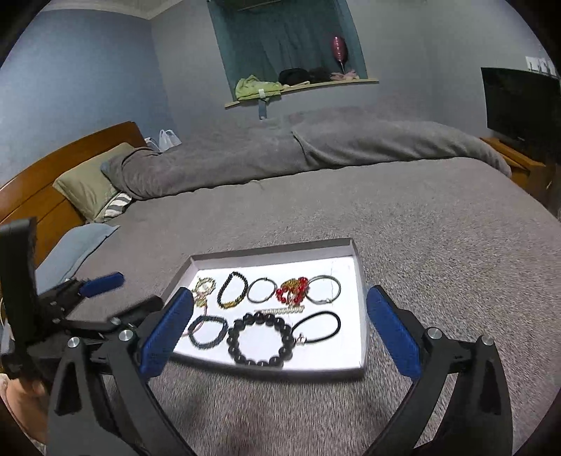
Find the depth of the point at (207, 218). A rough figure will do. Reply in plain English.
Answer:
It's roughly 58 centimeters from the lens.
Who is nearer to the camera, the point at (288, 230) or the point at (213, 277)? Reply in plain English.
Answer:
The point at (213, 277) is nearer.
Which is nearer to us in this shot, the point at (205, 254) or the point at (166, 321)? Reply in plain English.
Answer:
Pretty sure it's the point at (166, 321).
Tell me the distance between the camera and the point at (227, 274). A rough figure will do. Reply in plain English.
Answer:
About 36 centimeters from the camera.
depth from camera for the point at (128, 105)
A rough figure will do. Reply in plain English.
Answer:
It's roughly 139 centimeters from the lens.
